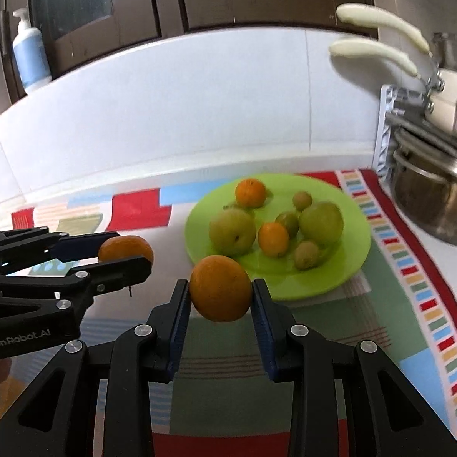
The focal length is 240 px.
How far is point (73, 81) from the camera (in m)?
0.27
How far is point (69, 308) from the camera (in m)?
0.08
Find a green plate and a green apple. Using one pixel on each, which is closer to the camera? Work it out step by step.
Green plate: at (288, 284), depth ≈ 20.6 cm
Green apple: at (232, 232), depth ≈ 23.3 cm
Depths: 20.6 < 23.3
Closer to the camera: green plate
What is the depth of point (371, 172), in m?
0.34
